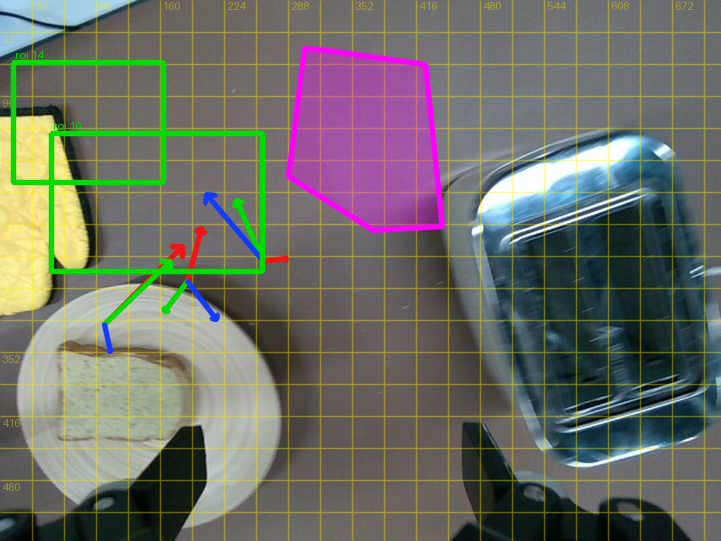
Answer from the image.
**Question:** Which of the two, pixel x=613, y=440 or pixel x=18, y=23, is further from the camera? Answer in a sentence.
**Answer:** As for pixel x=613, y=440 and pixel x=18, y=23, the farther away is pixel x=18, y=23.

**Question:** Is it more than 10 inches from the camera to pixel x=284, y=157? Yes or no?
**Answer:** yes

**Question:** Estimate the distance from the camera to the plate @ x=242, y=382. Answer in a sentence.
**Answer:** The distance between the camera and the plate @ x=242, y=382 comes out to 19.8 inches.

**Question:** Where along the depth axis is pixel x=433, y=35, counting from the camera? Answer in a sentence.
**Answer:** Pixel x=433, y=35 sits 17.8 inches from the camera.

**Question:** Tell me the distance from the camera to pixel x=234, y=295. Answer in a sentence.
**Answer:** Along the camera's viewing axis, pixel x=234, y=295 is 20.1 inches out.

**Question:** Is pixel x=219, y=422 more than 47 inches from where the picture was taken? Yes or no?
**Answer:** no

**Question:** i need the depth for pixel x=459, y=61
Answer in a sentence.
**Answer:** The camera is separated from pixel x=459, y=61 by 17.9 inches.

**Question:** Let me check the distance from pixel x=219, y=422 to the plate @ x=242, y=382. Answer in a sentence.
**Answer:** Taking depth into account, pixel x=219, y=422 and the plate @ x=242, y=382 are 2.6 inches apart.

